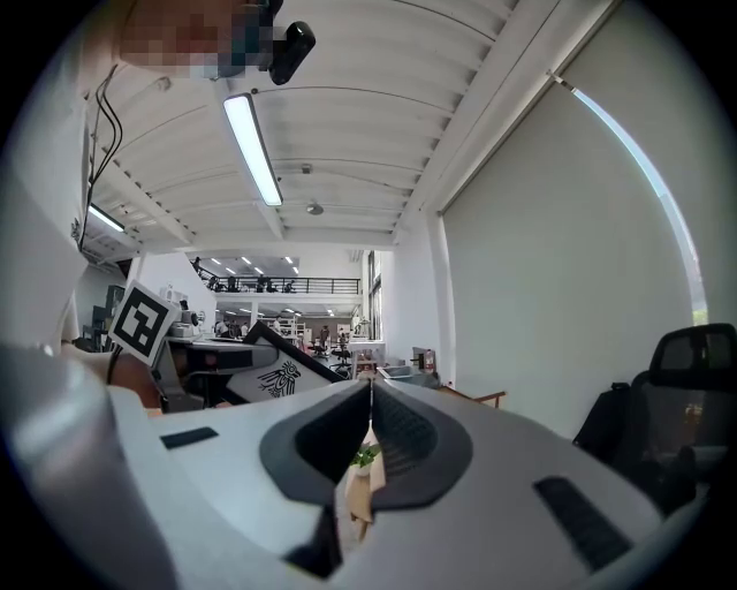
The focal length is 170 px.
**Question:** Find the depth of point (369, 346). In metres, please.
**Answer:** 2.873 m, roughly.

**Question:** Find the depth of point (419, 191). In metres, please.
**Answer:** 1.903 m, roughly.

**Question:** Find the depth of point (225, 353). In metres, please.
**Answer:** 0.138 m, roughly.

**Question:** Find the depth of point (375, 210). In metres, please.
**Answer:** 2.427 m, roughly.

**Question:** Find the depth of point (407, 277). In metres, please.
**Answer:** 2.559 m, roughly.

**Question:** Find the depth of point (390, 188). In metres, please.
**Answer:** 1.995 m, roughly.

